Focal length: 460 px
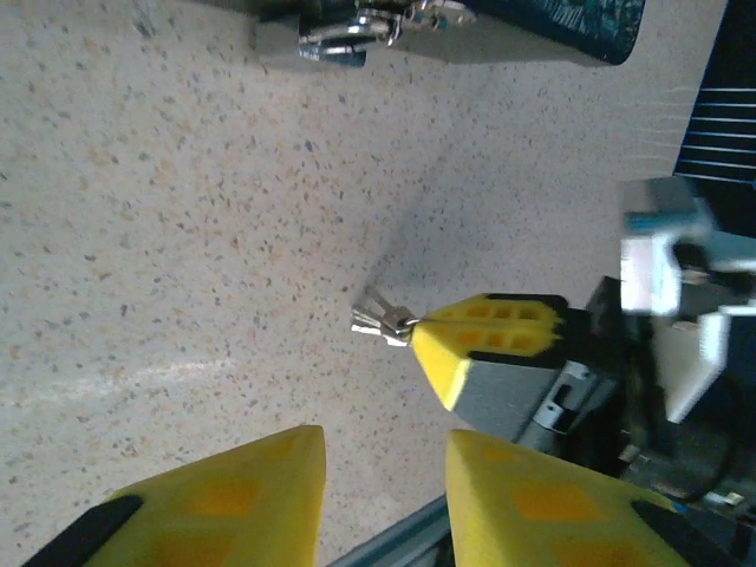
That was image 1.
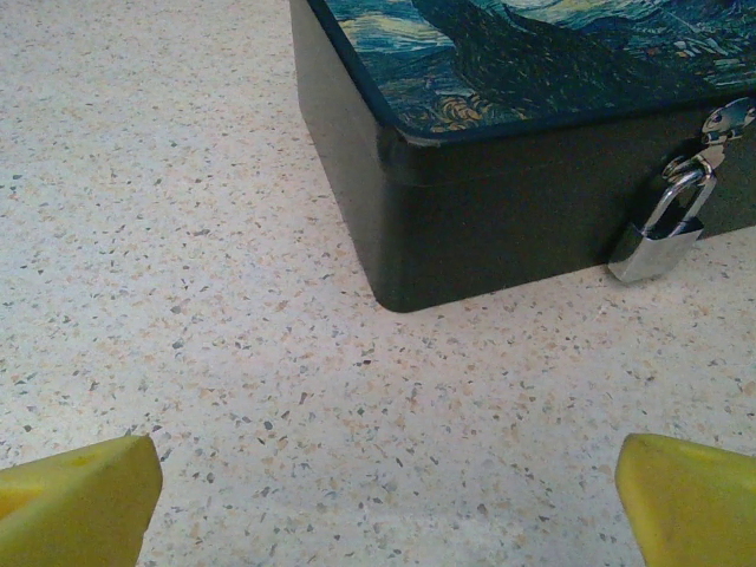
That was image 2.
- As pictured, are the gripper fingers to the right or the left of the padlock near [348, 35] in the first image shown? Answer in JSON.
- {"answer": "right"}
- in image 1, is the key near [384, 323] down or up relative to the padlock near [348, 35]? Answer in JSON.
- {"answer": "down"}
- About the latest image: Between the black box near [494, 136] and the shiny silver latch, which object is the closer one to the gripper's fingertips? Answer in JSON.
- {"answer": "black box"}
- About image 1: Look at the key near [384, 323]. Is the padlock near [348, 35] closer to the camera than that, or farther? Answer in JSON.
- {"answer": "closer"}
